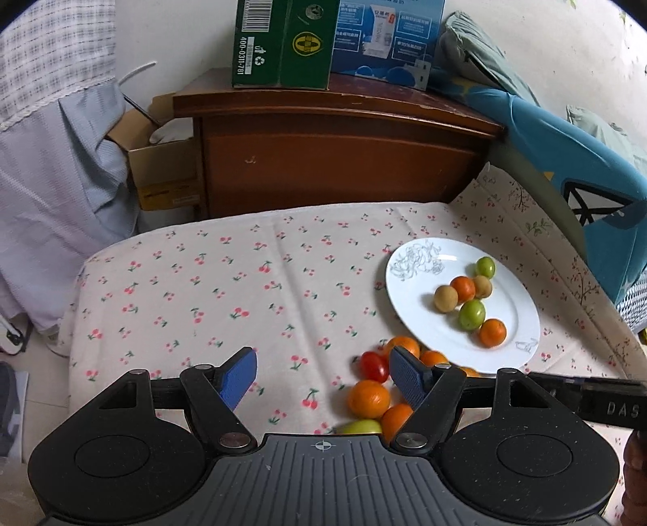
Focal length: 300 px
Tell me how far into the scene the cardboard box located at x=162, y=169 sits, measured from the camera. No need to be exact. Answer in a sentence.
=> Relative to the camera, the cardboard box located at x=162, y=169 sits at a depth of 45 cm.
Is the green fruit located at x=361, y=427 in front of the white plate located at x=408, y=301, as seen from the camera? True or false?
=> True.
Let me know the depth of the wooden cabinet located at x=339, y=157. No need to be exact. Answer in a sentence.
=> Seen from the camera, the wooden cabinet located at x=339, y=157 lies at a depth of 40 cm.
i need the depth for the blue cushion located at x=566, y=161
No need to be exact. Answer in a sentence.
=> The scene depth at the blue cushion located at x=566, y=161 is 29 cm.
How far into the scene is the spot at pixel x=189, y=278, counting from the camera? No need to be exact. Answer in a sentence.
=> The spot at pixel x=189, y=278 lies at roughly 30 cm from the camera.
